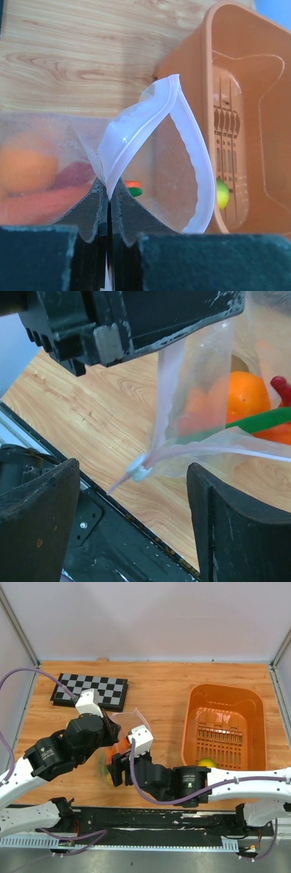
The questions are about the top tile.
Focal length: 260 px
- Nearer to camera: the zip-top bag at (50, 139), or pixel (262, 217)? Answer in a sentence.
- In this photo, of the zip-top bag at (50, 139) and pixel (262, 217), the one closer to the camera is the zip-top bag at (50, 139).
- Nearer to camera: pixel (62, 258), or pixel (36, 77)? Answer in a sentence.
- In this photo, of pixel (62, 258) and pixel (36, 77), the one closer to the camera is pixel (62, 258).
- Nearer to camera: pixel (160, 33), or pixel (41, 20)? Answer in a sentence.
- In this photo, of pixel (160, 33) and pixel (41, 20), the one closer to the camera is pixel (41, 20).
